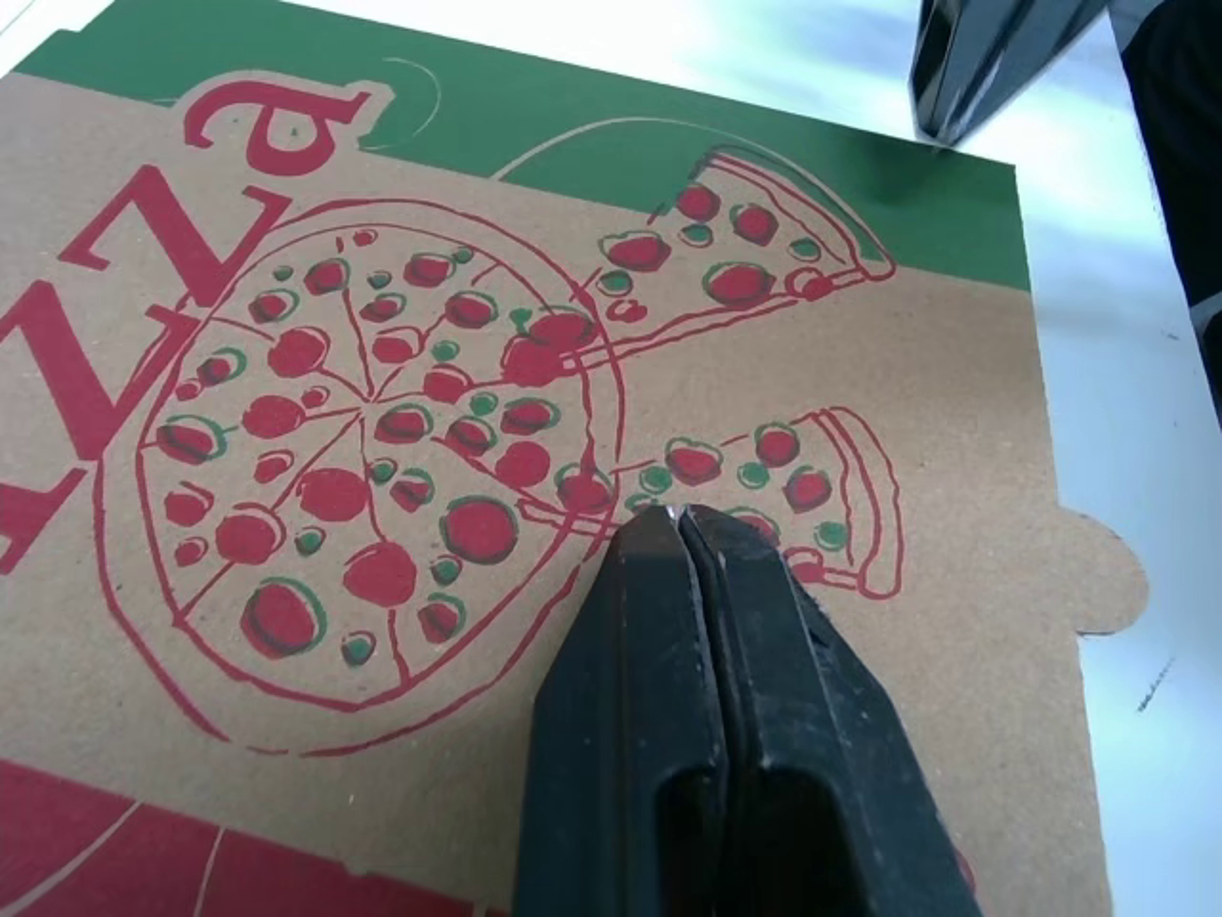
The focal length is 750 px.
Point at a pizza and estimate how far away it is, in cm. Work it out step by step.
Pixel: (346, 447)
Endpoints: (191, 713), (541, 253)
Apparent size = √((541 − 191)² + (713 − 253)²) = 578 px
Physical size ≈ 8.6 cm
Depth = focal length × physical size ÷ apparent size = 750 × 8.6 ÷ 578 = 11.2 cm
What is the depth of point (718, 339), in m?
0.12
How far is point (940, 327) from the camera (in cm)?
12.6
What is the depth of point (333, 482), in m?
0.10
